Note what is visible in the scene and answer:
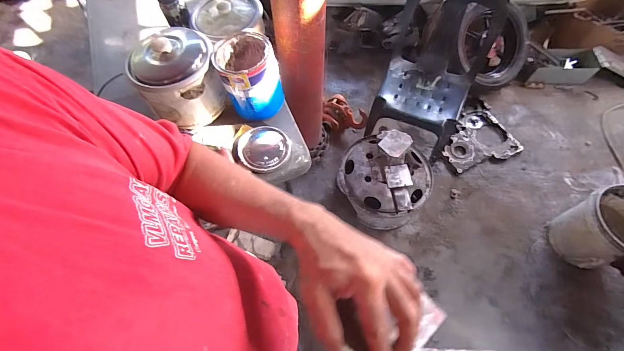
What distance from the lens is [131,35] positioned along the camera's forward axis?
1314mm

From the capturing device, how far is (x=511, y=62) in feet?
6.48

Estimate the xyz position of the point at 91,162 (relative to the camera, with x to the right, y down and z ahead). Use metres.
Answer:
(-0.168, -0.010, 0.234)

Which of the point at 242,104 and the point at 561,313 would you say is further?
the point at 561,313

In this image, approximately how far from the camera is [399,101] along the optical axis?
1.48 meters

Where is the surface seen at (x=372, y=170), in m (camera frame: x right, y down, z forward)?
(0.288, -0.024, 1.468)

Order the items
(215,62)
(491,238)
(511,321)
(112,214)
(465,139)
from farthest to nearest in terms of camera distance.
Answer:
(465,139) > (491,238) > (511,321) > (215,62) > (112,214)

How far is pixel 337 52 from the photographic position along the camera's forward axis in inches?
85.04

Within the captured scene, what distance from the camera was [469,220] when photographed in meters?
1.61

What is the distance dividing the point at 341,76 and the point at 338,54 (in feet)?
0.49

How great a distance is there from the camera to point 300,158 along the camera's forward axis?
3.020 ft

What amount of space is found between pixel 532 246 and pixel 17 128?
1963 mm

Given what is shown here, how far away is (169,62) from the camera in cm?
85.6

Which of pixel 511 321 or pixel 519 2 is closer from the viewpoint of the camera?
pixel 511 321

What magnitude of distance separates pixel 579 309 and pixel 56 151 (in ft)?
6.79

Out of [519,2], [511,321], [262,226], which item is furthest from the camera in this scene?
[519,2]

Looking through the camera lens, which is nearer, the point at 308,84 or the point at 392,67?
the point at 308,84

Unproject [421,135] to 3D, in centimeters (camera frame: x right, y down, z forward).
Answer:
(66.4, -24.0, 186.6)

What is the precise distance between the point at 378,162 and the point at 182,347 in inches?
52.32

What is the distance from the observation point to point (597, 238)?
4.294 ft

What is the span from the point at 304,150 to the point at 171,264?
710 millimetres

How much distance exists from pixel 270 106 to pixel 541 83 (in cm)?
208.8

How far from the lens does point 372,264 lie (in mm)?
304
